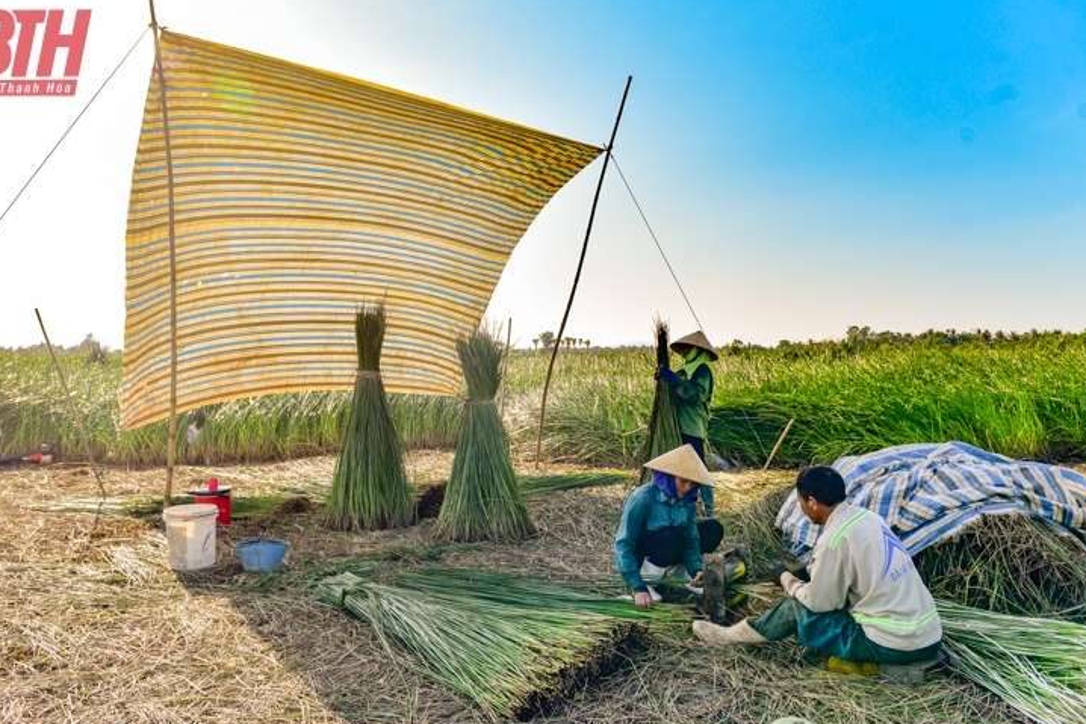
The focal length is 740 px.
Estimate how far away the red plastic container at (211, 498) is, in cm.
496.9
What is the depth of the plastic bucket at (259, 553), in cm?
399.2
